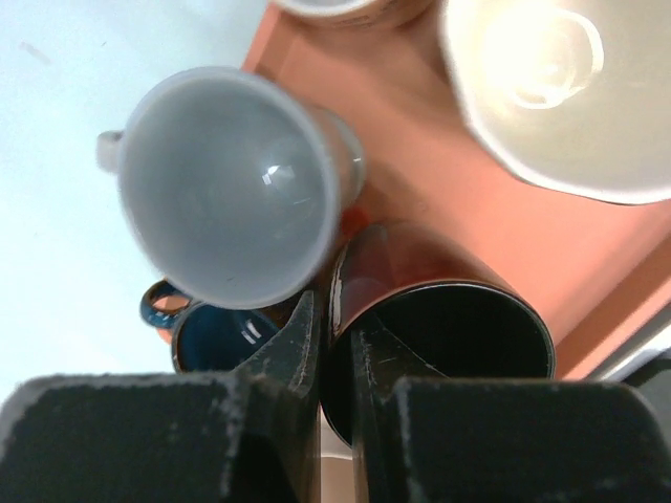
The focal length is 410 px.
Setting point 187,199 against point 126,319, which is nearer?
point 187,199

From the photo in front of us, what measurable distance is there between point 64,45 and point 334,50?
195 millimetres

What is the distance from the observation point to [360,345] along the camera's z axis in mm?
95

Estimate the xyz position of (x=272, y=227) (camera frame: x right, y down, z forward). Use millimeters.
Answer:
(-29, -11, 177)

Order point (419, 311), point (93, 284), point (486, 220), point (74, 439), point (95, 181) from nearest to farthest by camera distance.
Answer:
1. point (74, 439)
2. point (419, 311)
3. point (486, 220)
4. point (95, 181)
5. point (93, 284)

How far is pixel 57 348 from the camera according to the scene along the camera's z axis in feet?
1.209

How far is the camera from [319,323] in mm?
110

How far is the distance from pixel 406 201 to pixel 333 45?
90mm

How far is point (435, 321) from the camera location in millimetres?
154

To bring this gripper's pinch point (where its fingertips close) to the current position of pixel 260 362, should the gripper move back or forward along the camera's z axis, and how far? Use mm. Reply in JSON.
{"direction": "back", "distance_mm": 65}

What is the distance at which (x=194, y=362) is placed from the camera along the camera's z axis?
22.4 cm

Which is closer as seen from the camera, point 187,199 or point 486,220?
point 187,199

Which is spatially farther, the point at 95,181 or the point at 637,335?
the point at 95,181

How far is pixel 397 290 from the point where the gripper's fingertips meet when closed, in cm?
4.5

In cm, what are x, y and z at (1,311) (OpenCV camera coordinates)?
(-31.3, 5.3, 37.5)

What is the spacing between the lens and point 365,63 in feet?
0.687

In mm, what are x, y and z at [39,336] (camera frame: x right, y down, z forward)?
(-276, 76, 371)

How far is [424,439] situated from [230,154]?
0.157 meters

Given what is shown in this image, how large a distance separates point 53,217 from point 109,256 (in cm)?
5.6

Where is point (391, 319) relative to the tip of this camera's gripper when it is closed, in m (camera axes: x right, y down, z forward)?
(0.021, 0.008, 0.009)

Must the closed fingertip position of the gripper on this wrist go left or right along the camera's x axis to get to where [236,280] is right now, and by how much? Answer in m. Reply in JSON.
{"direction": "left", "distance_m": 0.039}

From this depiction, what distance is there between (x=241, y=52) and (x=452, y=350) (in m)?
0.202

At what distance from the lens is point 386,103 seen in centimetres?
21.3

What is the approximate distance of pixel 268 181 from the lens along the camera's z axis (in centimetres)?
18.1

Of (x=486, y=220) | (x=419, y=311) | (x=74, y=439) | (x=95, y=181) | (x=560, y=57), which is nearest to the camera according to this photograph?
(x=74, y=439)

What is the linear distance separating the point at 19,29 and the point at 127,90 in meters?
0.091

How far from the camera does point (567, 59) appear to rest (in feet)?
0.608
